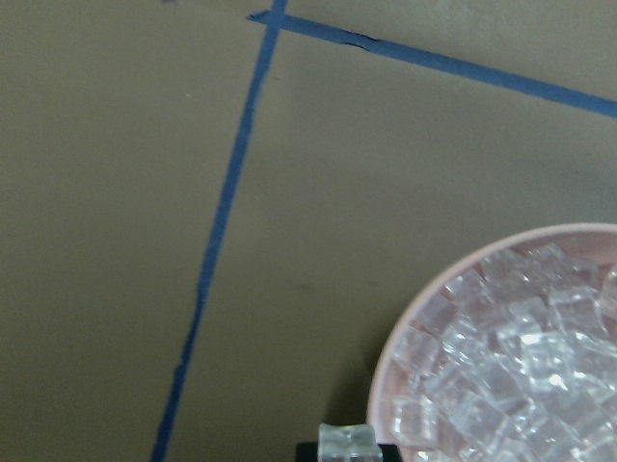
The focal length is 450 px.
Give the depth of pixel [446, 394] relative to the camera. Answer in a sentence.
The image puts pixel [446, 394] at a depth of 0.256 m.
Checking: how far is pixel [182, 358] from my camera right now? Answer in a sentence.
From the viewpoint of this photo, pixel [182, 358] is 0.328 m away.
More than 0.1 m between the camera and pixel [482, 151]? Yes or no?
yes
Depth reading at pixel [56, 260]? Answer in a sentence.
From the viewpoint of this photo, pixel [56, 260] is 0.333 m away.
